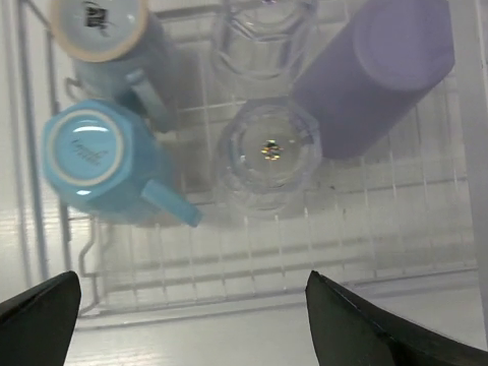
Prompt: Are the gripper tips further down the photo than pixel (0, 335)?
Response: No.

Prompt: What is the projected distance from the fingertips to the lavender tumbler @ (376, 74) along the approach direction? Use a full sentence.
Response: Ignoring sideways offset, the lavender tumbler @ (376, 74) is ahead of the fingertips along the gripper's pointing direction by 129 millimeters.

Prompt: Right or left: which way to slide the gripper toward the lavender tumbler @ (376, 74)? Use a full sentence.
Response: To bring the tool in line with the lavender tumbler @ (376, 74), nudge it right.

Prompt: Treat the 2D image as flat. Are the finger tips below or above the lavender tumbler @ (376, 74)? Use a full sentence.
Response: In the 2D image, the finger tips are below the lavender tumbler @ (376, 74).

